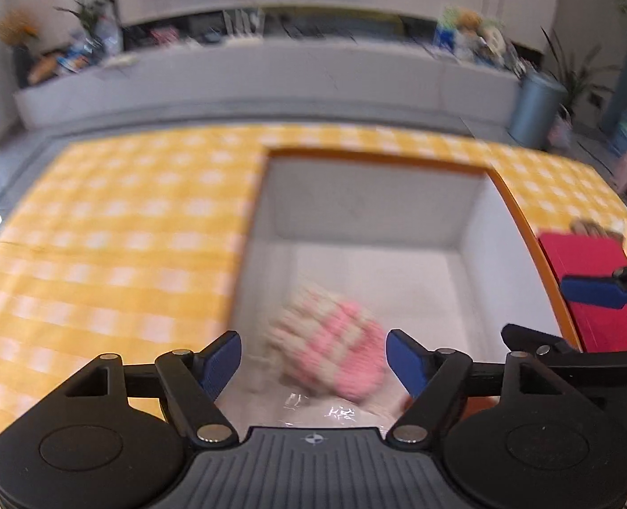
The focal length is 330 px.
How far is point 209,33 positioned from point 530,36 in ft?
5.94

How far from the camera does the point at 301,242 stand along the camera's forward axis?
35.5 cm

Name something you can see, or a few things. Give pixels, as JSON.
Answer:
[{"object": "red cushion", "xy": [609, 327]}]

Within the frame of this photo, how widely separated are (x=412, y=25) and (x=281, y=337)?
182.8 centimetres

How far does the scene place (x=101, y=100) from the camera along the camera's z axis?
1.46 m

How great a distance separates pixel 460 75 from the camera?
137.3 centimetres

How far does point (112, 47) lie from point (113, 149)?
5.176ft

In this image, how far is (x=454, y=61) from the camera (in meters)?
1.36

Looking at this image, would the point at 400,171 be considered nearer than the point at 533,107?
Yes

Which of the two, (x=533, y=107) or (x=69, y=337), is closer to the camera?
(x=69, y=337)

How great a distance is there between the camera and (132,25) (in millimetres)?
1361

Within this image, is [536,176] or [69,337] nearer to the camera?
[69,337]

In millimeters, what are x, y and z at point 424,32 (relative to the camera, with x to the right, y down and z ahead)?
(599, -1203, 1444)

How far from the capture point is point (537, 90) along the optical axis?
1200 millimetres

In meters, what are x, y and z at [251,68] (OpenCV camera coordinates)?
(-0.298, -0.896, 1.410)

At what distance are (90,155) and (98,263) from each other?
0.962ft

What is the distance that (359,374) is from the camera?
0.747 ft

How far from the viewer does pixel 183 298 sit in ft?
0.99
